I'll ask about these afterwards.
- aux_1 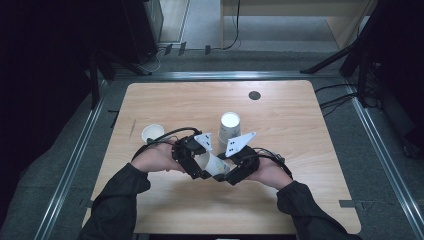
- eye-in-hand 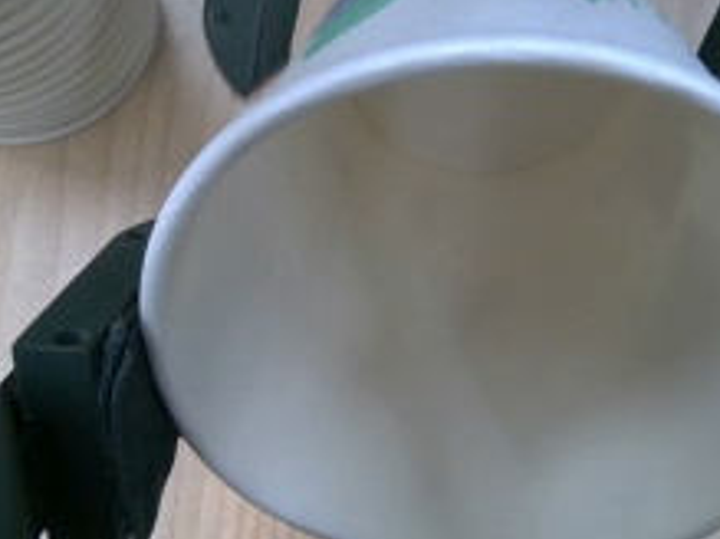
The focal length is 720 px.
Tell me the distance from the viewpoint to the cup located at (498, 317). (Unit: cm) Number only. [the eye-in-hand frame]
11
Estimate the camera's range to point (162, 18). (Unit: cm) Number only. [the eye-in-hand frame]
19
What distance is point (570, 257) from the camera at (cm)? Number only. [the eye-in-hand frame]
11
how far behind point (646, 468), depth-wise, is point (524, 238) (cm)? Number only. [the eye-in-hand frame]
4
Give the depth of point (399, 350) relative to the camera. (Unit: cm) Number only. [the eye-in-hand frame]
11
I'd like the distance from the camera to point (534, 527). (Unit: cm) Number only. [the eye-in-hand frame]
9
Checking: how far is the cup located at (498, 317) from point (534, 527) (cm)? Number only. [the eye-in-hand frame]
3
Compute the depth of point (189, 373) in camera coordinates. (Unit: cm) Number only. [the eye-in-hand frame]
8
